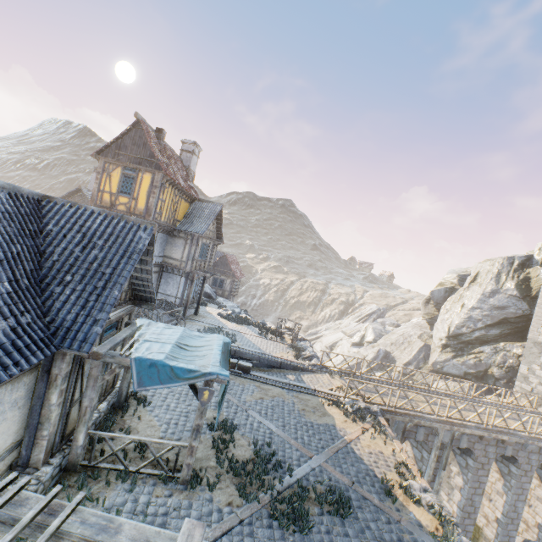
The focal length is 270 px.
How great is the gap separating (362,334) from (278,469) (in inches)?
1571

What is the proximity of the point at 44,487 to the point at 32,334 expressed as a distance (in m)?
3.55

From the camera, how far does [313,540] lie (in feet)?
21.2

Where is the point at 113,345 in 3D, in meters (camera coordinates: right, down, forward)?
(-4.11, 1.93, 7.05)

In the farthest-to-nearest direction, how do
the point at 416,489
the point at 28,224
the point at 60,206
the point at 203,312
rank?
the point at 203,312
the point at 416,489
the point at 60,206
the point at 28,224

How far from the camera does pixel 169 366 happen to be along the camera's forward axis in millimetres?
6785

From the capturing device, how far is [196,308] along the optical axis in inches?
958

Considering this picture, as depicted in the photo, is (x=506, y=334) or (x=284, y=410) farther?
(x=506, y=334)

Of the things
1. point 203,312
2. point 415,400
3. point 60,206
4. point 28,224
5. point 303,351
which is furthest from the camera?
point 203,312

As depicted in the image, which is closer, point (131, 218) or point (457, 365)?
point (131, 218)

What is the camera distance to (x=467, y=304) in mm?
29594

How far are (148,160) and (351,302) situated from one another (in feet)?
202

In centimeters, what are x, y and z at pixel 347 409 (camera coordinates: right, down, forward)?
(378, 684, 1338)

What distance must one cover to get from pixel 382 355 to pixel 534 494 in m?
20.1

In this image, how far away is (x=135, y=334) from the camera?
890cm

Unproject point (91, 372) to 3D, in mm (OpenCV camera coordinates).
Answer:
(-4363, 2465, 6602)

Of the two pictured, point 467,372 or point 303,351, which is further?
point 467,372

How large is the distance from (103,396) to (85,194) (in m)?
24.2

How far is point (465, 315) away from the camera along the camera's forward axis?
28984 mm

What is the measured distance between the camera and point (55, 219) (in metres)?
7.20

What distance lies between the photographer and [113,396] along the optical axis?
9352mm

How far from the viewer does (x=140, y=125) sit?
17000mm

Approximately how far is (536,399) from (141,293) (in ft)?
94.7
